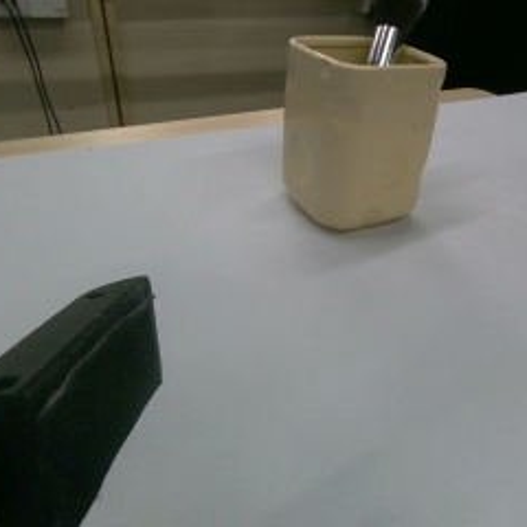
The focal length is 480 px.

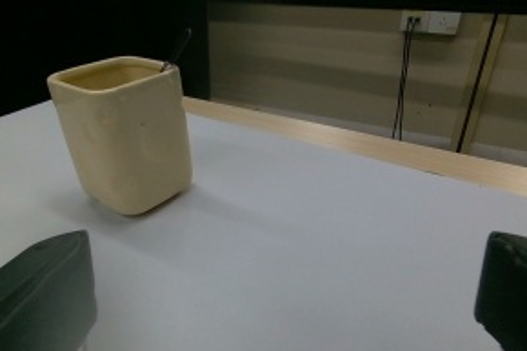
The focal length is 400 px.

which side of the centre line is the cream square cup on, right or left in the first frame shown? right
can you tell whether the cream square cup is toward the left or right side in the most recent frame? left
